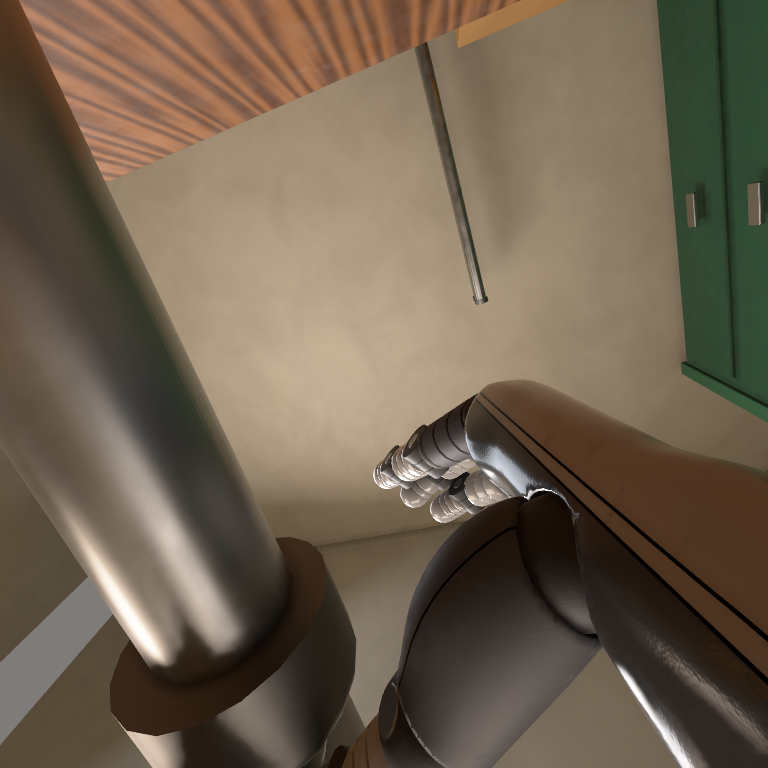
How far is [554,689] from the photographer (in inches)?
3.61

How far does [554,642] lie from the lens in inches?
3.44

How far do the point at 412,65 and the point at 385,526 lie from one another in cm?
297.2

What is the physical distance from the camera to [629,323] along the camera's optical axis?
2402mm

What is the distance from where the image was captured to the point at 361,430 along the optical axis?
2883 millimetres

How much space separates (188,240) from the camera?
2.57 metres

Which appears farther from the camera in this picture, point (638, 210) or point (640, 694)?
point (638, 210)

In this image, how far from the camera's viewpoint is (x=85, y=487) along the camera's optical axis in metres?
0.12

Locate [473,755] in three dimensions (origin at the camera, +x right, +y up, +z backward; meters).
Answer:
(0.022, -0.090, -0.098)

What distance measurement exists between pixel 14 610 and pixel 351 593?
9.653 feet

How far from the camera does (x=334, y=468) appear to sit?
3024 mm

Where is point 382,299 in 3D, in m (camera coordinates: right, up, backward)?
(-0.009, 0.534, -2.542)

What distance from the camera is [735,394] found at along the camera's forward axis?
1927 mm

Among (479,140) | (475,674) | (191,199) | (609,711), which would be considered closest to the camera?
(475,674)

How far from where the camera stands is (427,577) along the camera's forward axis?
0.356 ft

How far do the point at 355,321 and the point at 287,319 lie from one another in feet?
1.50

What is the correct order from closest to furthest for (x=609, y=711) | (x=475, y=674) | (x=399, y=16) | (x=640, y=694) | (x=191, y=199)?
(x=640, y=694) → (x=475, y=674) → (x=399, y=16) → (x=609, y=711) → (x=191, y=199)

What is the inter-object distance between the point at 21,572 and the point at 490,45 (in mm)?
5123

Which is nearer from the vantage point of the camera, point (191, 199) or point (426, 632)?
point (426, 632)

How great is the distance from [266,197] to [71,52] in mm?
2190

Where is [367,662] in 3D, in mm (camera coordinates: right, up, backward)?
(-91, -1533, -2216)

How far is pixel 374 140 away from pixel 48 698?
4.10m

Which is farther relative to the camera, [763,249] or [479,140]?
[479,140]
